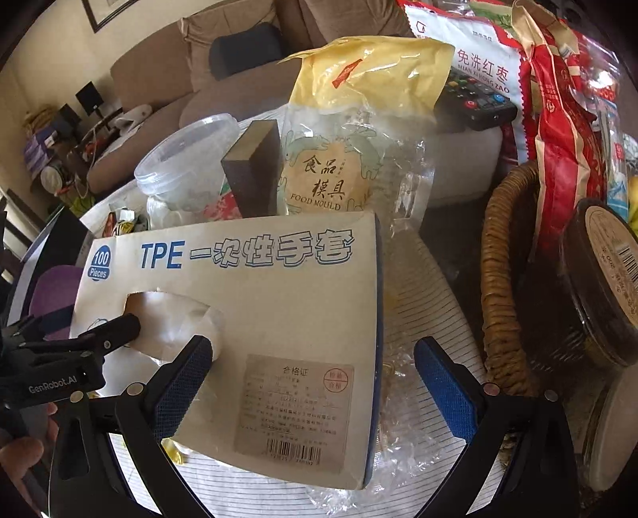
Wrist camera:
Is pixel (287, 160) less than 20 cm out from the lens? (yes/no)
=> yes
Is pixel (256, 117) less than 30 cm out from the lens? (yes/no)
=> no
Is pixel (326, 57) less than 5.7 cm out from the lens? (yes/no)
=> no
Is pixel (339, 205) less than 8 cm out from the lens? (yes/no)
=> no
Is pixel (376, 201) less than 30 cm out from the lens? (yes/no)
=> yes
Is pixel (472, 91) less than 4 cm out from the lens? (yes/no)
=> no
